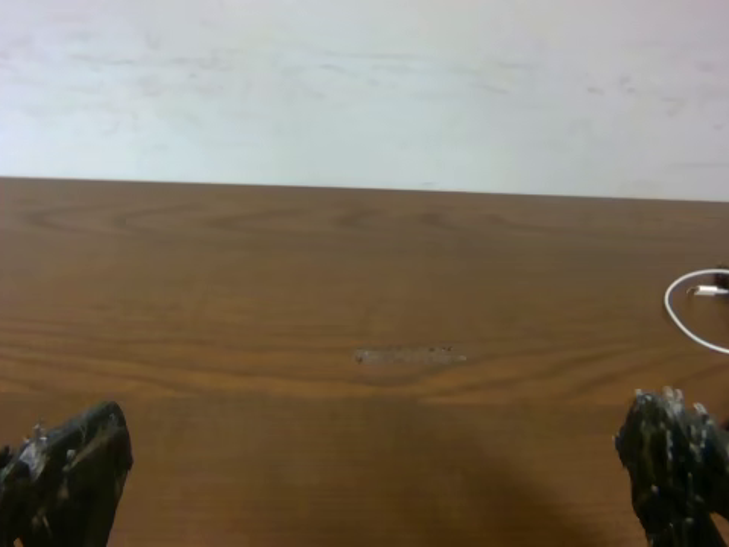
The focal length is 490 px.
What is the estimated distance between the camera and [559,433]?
30.7cm

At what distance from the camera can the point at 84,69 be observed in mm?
537

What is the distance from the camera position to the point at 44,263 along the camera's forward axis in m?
0.446

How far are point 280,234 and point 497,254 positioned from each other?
221 mm

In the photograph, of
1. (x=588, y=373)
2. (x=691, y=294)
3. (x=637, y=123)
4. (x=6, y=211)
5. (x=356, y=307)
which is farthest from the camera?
(x=637, y=123)

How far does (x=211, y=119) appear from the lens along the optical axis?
56.7 centimetres

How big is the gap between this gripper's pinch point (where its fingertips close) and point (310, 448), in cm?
21.0

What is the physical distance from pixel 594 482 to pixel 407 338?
157 millimetres

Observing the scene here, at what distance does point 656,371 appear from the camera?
1.174ft

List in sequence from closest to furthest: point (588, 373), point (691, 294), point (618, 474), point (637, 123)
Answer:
point (618, 474) < point (588, 373) < point (691, 294) < point (637, 123)

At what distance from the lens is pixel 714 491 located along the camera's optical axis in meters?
0.071

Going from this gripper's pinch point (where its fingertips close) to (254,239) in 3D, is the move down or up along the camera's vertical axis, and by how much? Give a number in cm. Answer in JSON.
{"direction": "up", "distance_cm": 6.9}

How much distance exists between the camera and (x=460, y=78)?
54.9 cm

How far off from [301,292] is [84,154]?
363mm

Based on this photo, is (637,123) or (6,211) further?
(637,123)

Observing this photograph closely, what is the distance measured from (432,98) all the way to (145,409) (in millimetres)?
436

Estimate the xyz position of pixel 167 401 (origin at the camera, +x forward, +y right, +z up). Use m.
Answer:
(0.316, -0.126, -0.082)

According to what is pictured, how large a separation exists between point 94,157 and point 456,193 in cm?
44.1

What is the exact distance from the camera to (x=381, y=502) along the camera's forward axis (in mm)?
264

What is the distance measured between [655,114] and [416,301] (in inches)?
15.59

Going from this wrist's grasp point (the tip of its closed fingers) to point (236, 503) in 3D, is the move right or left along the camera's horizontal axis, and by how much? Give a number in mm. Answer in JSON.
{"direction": "left", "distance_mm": 68}

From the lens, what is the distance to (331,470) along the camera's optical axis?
27.9cm

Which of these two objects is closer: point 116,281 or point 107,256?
point 116,281

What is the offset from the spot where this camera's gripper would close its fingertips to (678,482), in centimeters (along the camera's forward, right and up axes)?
(-1.6, 5.1, 0.1)

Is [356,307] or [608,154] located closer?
[356,307]

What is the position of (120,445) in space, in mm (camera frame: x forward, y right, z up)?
(92, -46, -32)

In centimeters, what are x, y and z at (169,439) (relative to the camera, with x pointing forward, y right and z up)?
(29.2, -11.6, -9.9)
